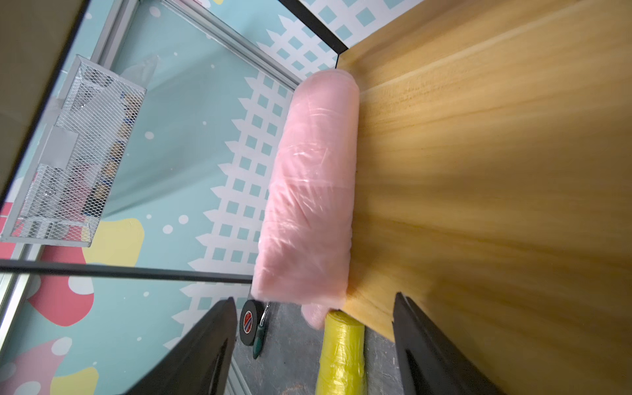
If a portrait-mode effect kept the foreground crisp and blurred the background, which of the lime green plastic roll seen at x=341, y=373 or the pale pink roll seen at x=290, y=275 would end up sharper?
Answer: the pale pink roll
If the camera fired its flash, would the lime green plastic roll seen at x=341, y=373 catch more of that light than the pale pink roll seen at x=290, y=275?
Answer: no
